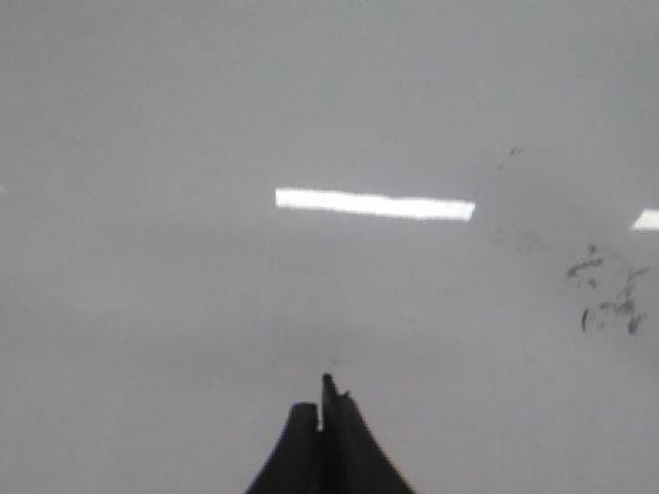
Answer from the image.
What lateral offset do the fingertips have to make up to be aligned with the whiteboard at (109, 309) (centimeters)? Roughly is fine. Left: 14 centimeters
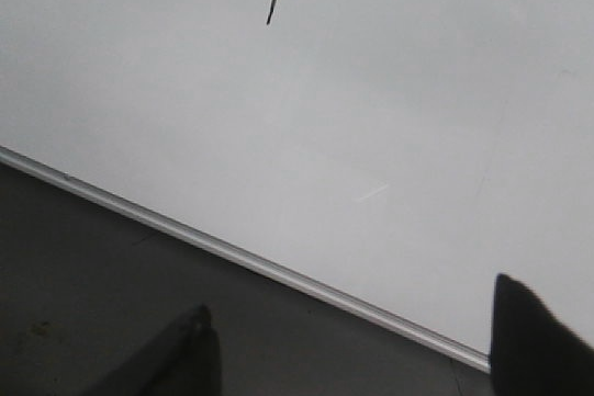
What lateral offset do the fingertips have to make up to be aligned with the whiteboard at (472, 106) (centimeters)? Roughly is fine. Right: 8 centimeters
